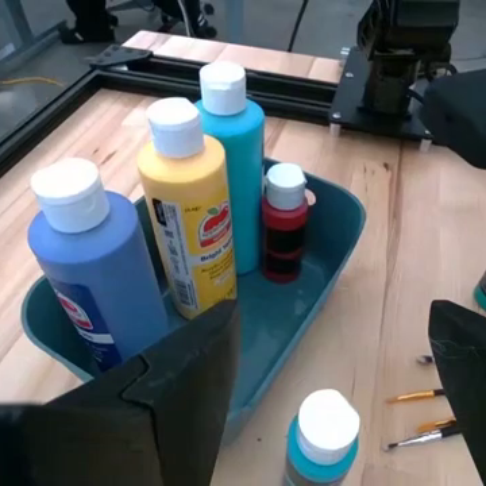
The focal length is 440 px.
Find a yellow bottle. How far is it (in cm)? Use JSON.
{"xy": [186, 203], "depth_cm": 24.2}
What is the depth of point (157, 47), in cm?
64.1
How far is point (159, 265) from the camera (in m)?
0.34
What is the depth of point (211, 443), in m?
0.08
